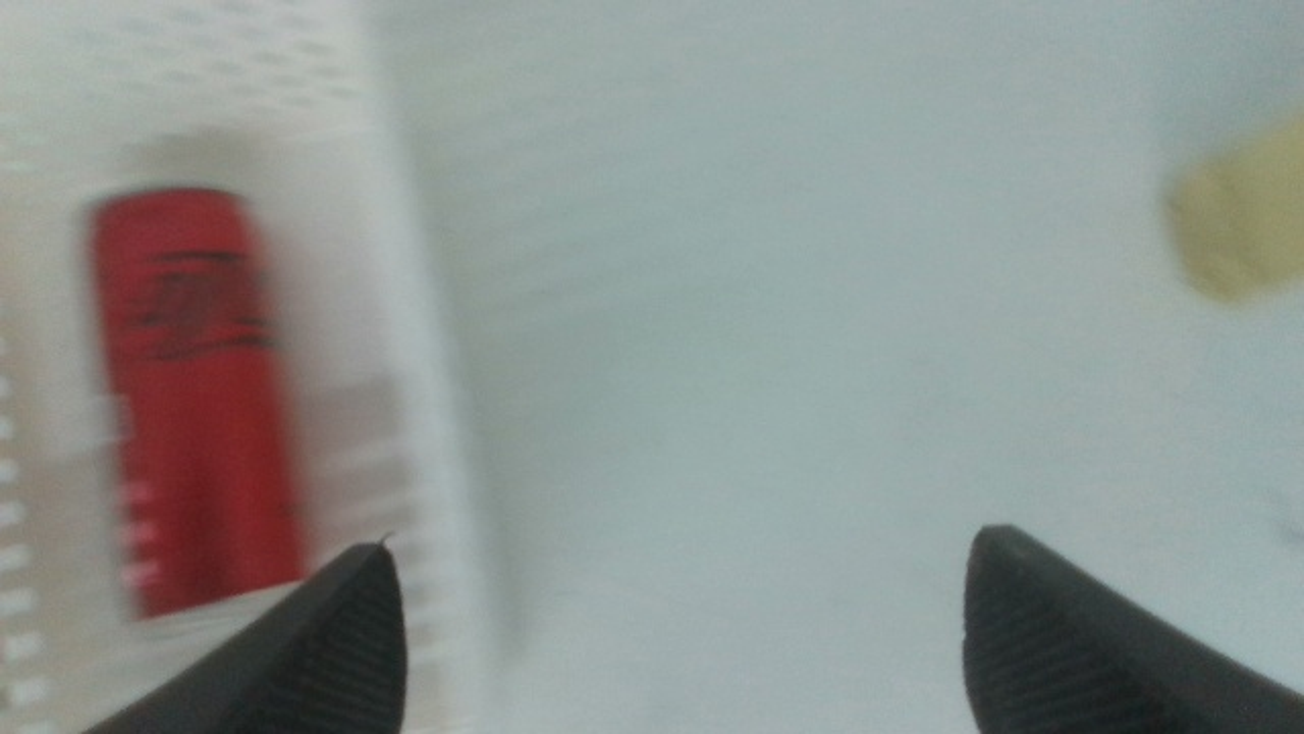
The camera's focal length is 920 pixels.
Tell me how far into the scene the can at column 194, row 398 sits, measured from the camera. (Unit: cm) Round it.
Roughly 31 centimetres.

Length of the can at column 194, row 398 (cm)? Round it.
Roughly 14 centimetres.

